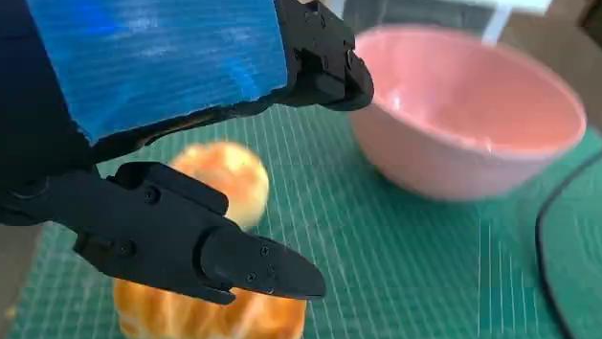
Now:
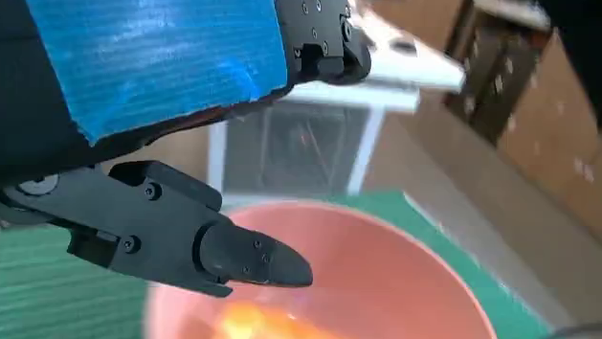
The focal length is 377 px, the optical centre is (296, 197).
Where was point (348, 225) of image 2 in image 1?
[480, 48]
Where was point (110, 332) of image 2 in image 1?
[292, 111]
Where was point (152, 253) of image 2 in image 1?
on the gripper
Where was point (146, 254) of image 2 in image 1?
on the gripper
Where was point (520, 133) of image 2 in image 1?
out of view
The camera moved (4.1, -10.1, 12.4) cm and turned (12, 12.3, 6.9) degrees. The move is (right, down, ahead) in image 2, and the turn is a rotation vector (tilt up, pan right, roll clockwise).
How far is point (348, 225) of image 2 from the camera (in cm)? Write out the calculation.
Match in image 1: (480, 48)
Lens distortion: small
With the camera's turn undone = (480, 48) rotated by (-12, -12.3, -6.9) degrees = (368, 127)
Parallax in y = 127 - 225 = -98 px
Pixels from centre = 127 - 197 = -70 px
Depth = (focal length * move down - pixels from centre * move ahead) / parallax = (377 * (-10.1) - (-70) * 12.4) / (-98) = (-3807.7 - (-868)) / (-98) = -2939.7 / (-98) = 30.0 cm
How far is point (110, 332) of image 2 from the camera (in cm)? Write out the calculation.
Match in image 1: (292, 111)
Lens distortion: small
With the camera's turn undone = (292, 111) rotated by (-12, -12.3, -6.9) degrees = (205, 196)
Parallax in y = 196 - 332 = -136 px
Pixels from centre = 196 - 197 = -1 px
Depth = (focal length * move down - pixels from centre * move ahead) / parallax = (377 * (-10.1) - (-1) * 12.4) / (-136) = (-3807.7 - (-12.4)) / (-136) = -3795.3 / (-136) = 27.9 cm
